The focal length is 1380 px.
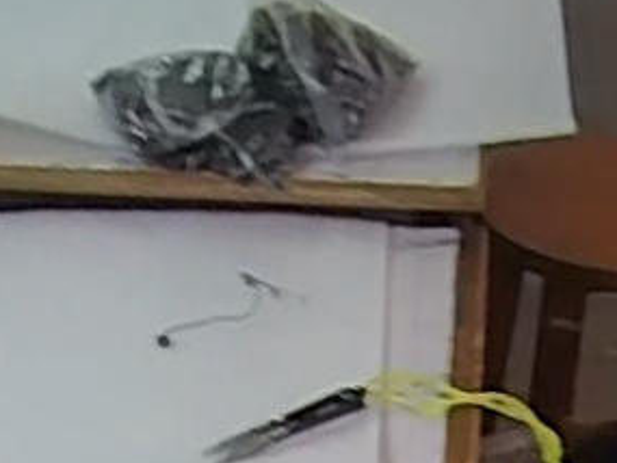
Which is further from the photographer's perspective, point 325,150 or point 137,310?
point 325,150

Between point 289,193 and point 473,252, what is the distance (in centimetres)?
13.3

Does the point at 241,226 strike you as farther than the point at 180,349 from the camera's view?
Yes

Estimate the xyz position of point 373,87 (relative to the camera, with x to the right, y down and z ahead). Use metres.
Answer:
(0.046, -0.101, 0.980)

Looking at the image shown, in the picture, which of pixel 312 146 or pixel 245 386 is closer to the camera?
pixel 245 386

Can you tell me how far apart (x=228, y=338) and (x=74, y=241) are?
0.482 ft

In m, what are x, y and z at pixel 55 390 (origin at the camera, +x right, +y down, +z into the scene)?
(-0.146, 0.092, 0.791)

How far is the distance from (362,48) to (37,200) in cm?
25.0

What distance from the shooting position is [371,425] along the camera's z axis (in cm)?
74.3

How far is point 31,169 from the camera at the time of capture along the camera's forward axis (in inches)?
37.50

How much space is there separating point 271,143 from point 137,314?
0.563ft

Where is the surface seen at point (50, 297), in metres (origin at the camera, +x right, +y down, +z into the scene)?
(-0.163, 0.042, 0.867)

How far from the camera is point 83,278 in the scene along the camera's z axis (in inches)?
34.54

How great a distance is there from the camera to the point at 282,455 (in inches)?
28.10

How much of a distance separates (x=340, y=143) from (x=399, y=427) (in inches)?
10.35

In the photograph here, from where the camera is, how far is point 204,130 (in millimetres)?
916

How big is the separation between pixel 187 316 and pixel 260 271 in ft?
0.220

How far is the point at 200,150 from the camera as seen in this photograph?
3.031 feet

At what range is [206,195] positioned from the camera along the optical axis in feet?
3.080

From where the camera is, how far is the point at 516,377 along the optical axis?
4.538 ft

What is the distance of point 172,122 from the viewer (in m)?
0.907
